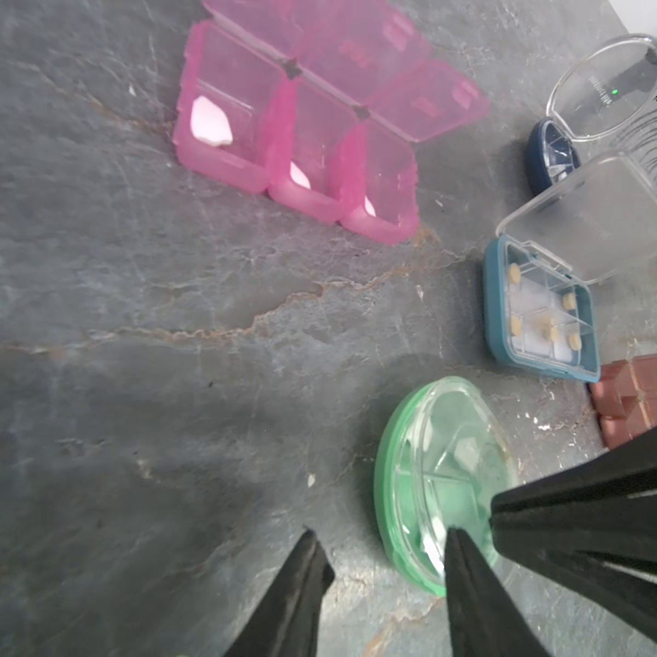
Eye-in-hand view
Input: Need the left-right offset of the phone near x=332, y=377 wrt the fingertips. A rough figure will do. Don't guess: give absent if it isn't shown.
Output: absent
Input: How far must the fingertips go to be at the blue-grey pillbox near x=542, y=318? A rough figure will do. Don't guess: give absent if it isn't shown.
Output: 183 millimetres
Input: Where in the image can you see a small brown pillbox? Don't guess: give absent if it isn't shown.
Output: x=645, y=392
